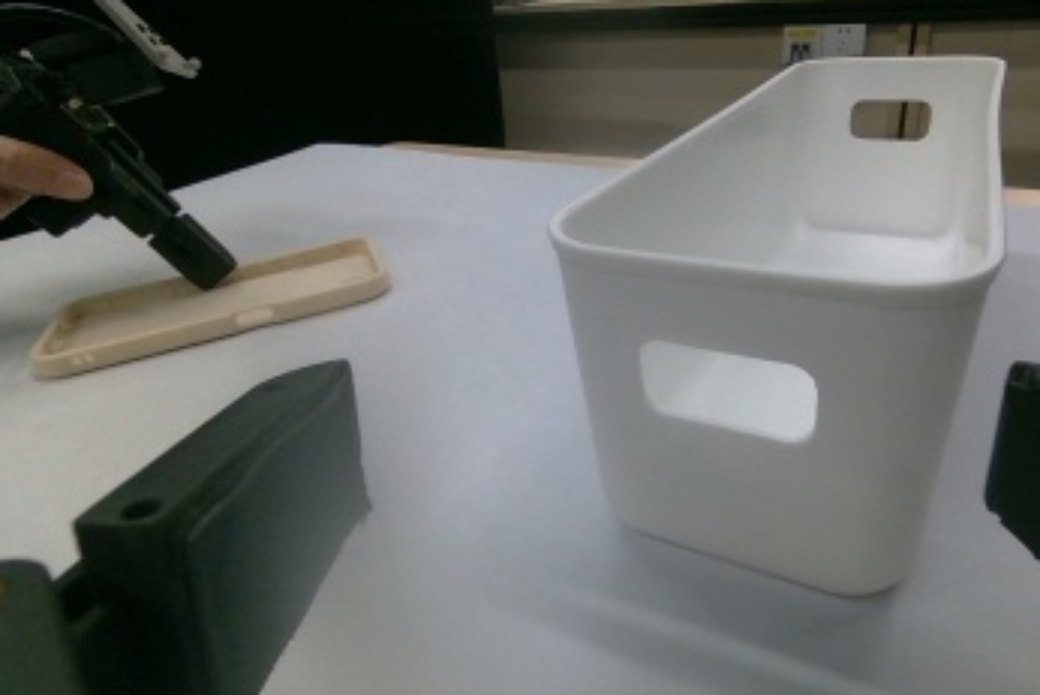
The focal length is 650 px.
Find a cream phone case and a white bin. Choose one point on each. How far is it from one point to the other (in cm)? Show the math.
Cream phone case: pixel (100, 320), depth ≈ 36.1 cm
White bin: pixel (734, 227), depth ≈ 28.9 cm
Gap across the image ≈ 34.2 cm
Depth gap = 36.1 − 28.9 = 7.2 cm
Straight-line distance = √(gap across the image² + depth gap²) = √(34.2² + 7.2²) = 34.9 cm
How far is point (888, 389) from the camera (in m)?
0.13
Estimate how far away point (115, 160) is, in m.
0.36
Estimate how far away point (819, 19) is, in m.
1.07
